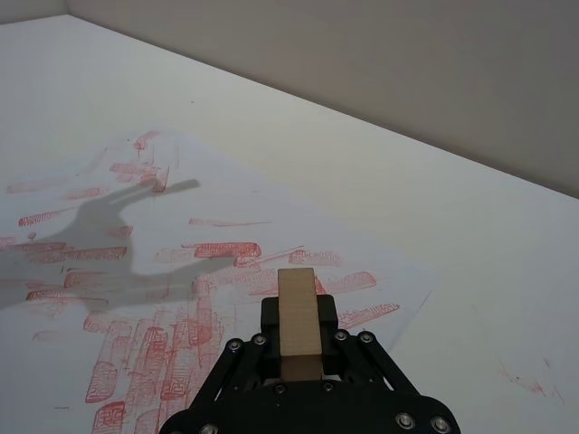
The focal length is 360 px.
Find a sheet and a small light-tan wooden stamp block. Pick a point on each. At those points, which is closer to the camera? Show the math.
Sheet: at (181, 271), depth: about 21.8 cm
Small light-tan wooden stamp block: at (298, 306), depth: about 15.4 cm
Comparison: 15.4 < 21.8
Closer to the camera: small light-tan wooden stamp block
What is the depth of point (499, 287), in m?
0.218
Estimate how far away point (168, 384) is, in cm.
16.7
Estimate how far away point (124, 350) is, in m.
0.179
